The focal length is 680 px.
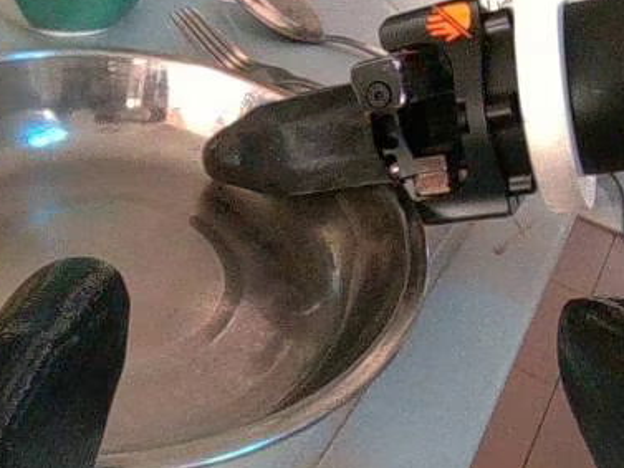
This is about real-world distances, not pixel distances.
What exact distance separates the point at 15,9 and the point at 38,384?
0.272 m

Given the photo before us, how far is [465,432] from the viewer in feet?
0.548

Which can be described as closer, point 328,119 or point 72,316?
point 72,316

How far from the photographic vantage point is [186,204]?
0.217m

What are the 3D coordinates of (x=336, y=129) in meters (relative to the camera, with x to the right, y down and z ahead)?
(0.007, -0.028, 0.185)

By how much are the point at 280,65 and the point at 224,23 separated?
0.165ft

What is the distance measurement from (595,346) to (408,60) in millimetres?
96

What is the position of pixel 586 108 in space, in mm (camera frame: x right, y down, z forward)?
(61, -28, 153)

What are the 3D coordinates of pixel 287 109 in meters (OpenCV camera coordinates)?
(-0.007, -0.036, 0.197)

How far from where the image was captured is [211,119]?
9.19 inches

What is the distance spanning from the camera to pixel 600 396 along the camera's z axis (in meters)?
0.087

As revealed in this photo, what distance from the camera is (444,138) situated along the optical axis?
17.4 centimetres

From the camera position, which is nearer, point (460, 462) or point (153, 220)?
point (460, 462)

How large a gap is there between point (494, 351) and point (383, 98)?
0.247ft

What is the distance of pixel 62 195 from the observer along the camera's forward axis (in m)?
0.212

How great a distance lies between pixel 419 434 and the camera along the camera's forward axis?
0.541 feet

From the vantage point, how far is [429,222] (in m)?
0.194

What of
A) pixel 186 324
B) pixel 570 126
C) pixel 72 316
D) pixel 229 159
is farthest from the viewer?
pixel 229 159

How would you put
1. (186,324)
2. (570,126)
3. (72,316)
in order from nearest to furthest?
(72,316)
(570,126)
(186,324)

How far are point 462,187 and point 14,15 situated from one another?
0.225 meters

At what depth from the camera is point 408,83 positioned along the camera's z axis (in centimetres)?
16.3

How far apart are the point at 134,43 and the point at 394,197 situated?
0.172 meters

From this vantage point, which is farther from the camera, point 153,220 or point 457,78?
point 153,220
